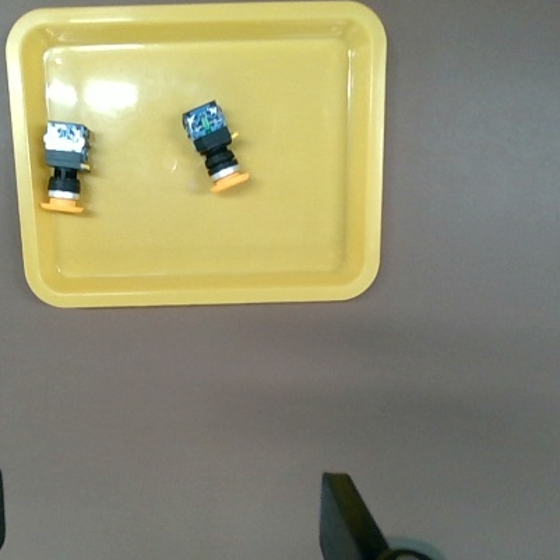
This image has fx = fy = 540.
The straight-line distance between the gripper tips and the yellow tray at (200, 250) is 38.2 centimeters.
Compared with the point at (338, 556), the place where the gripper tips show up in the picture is higher.
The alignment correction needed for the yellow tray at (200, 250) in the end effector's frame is 1.1 centimeters right and 5.4 centimeters up.
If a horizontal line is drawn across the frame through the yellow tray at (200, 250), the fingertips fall below it.
